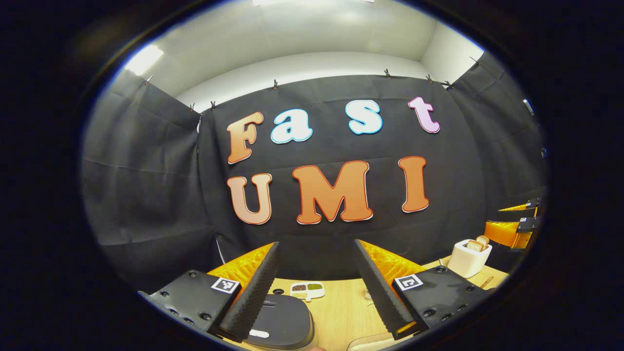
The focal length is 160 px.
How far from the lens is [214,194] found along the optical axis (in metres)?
0.91

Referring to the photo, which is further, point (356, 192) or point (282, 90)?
point (282, 90)

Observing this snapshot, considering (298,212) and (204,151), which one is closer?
(298,212)

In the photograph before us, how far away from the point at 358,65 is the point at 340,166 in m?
1.25

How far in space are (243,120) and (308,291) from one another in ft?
3.87

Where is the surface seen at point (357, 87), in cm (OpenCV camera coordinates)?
(30.0, -67.1, 84.4)

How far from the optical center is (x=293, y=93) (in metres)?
0.91

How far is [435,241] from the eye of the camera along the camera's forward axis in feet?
1.96

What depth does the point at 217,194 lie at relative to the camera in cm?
91.2

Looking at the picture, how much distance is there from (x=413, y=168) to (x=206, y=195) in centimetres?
130.0

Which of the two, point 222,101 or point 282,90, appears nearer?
point 282,90

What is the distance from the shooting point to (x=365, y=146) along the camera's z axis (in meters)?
0.75

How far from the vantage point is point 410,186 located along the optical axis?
2.247 feet

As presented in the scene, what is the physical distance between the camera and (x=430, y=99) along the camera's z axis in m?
0.76

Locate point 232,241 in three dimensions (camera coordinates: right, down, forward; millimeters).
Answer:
(-548, 507, 891)

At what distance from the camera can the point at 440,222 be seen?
61.1cm

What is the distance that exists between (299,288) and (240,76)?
1907 mm
